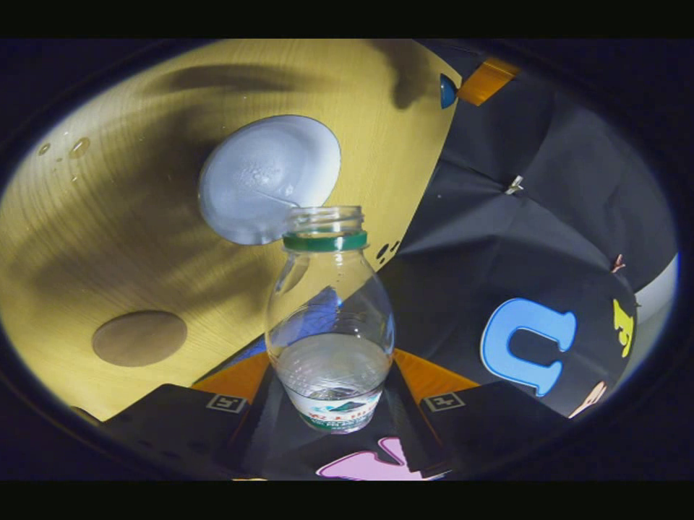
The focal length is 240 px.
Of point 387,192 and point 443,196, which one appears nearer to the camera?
point 387,192

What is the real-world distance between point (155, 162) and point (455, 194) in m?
0.684

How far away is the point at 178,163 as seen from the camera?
101 mm

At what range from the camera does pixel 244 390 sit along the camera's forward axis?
3.20 inches

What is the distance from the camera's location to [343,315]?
9.2 cm

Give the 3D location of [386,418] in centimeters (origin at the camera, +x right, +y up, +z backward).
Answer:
(8.7, -36.0, -35.3)

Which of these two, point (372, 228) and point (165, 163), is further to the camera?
point (372, 228)

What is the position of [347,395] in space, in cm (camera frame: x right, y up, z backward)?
(0.1, -7.7, -9.7)

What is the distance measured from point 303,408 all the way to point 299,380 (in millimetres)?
39

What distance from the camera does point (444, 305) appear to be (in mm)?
543

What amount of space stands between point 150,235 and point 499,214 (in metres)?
0.727

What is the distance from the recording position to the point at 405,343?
539 millimetres

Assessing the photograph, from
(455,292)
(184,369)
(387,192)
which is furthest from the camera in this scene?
(455,292)

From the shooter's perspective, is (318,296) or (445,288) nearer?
(318,296)

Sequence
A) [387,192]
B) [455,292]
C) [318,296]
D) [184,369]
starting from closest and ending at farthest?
1. [318,296]
2. [184,369]
3. [387,192]
4. [455,292]

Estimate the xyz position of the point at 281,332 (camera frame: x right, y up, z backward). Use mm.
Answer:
(-29, -37, -94)

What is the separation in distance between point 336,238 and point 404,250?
2.051ft

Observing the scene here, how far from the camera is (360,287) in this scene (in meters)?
0.096

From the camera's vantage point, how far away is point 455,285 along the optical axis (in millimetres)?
556

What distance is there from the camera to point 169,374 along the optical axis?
0.647 feet

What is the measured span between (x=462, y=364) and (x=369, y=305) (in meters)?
0.513

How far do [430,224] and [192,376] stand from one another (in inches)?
28.44

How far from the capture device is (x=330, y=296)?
91mm
